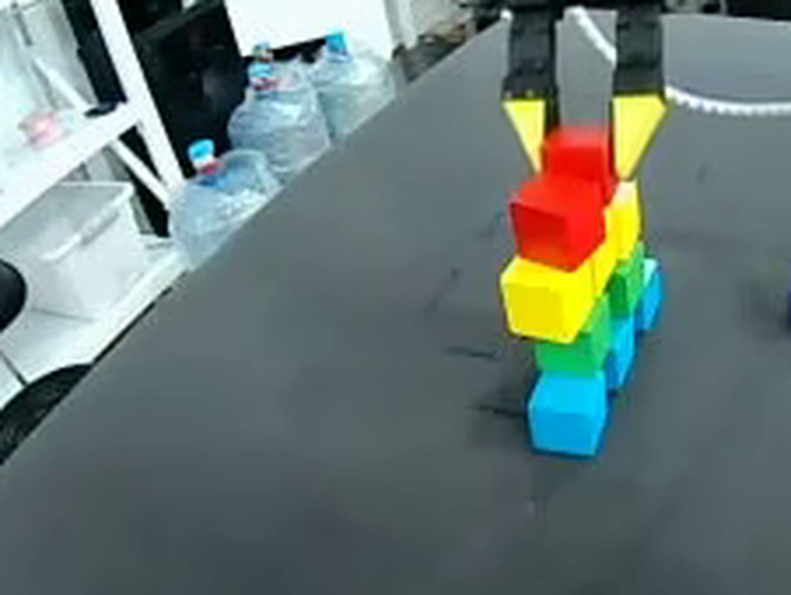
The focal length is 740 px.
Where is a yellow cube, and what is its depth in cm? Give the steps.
Location: (547, 302)
Opposite edges: (504, 307), (600, 289)
Size in the image = √((600 - 504)² + (307 - 289)²) = 98 px
Real size ≈ 4.5 cm
Distance = focal length · real size / size in the image = 740 · 4.5 / 98 = 34.0 cm
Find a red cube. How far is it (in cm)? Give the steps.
Location: (554, 215)
Opposite edges: (512, 220), (603, 220)
Size in the image = 603 - 512 = 91 px
Real size ≈ 3.9 cm
Distance = focal length · real size / size in the image = 740 · 3.9 / 91 = 31.7 cm
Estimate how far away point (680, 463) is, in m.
0.343
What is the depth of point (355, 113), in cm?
200.2
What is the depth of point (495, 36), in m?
0.851
